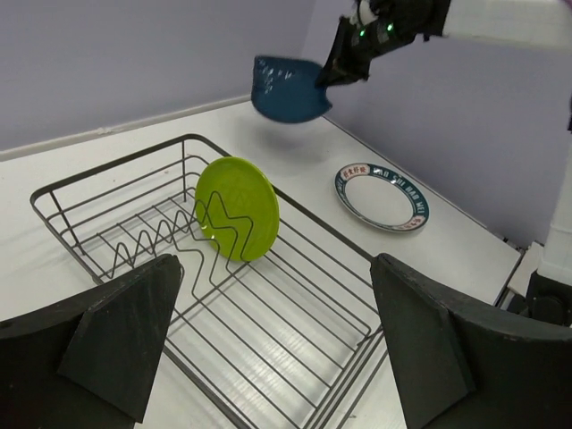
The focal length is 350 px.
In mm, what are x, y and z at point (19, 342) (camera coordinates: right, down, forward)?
(-49, 22, 62)

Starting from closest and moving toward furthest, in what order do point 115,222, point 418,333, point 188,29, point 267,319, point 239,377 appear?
point 418,333, point 239,377, point 267,319, point 115,222, point 188,29

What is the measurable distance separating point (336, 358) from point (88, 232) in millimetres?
381

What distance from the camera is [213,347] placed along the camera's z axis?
0.411m

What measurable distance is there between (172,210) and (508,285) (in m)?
0.604

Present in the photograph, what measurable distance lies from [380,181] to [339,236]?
1.076 ft

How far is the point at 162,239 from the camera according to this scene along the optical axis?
1.678ft

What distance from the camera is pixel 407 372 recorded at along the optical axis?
10.9 cm

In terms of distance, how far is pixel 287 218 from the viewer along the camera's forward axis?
0.612 metres

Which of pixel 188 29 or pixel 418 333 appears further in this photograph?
pixel 188 29

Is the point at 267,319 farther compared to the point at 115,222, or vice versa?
the point at 115,222

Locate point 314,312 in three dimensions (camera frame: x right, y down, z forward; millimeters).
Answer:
(35, 129, 486)

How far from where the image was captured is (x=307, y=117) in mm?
675

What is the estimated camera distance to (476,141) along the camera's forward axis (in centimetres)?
73.9

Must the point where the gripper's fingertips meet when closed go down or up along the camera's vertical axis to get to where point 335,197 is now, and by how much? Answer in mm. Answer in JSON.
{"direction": "up", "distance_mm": 60}

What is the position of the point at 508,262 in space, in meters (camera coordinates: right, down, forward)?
(0.427, 0.083, 0.675)

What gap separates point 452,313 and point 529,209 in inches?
31.22

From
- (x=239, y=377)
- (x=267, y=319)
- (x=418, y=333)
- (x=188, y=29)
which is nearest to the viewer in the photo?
(x=418, y=333)

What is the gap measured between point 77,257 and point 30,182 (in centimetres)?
22.2

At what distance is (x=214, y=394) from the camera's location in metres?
0.373

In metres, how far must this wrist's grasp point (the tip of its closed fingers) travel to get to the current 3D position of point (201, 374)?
0.304

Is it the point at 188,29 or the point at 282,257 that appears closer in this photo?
the point at 282,257

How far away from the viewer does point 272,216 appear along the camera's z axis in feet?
1.514

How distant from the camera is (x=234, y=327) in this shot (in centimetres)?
44.0

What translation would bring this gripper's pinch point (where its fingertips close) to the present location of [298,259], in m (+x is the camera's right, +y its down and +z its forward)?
(0.022, 0.047, 0.402)

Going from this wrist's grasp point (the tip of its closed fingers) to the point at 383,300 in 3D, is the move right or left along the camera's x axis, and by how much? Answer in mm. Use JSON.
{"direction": "right", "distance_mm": 42}

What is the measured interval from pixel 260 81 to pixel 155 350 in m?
0.631
